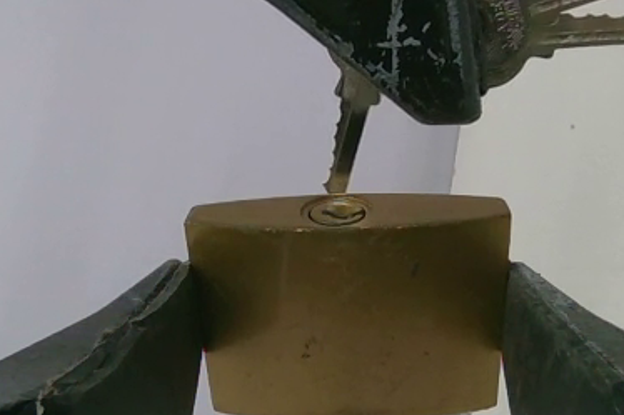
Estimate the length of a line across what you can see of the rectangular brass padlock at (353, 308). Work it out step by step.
Real span: about 6.2 cm
Endpoints: (206, 308), (503, 308)
Span in pixels = 503 - 206 = 297 px
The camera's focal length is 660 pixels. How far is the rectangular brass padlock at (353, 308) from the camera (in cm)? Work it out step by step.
Distance = focal length * real span / span in pixels = 660 * 6.2 / 297 = 13.8 cm
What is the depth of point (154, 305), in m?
0.112
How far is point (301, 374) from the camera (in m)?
0.137
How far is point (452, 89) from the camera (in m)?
0.123
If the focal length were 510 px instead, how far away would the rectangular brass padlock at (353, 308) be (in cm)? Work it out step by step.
Distance = focal length * real span / span in pixels = 510 * 6.2 / 297 = 10.6 cm
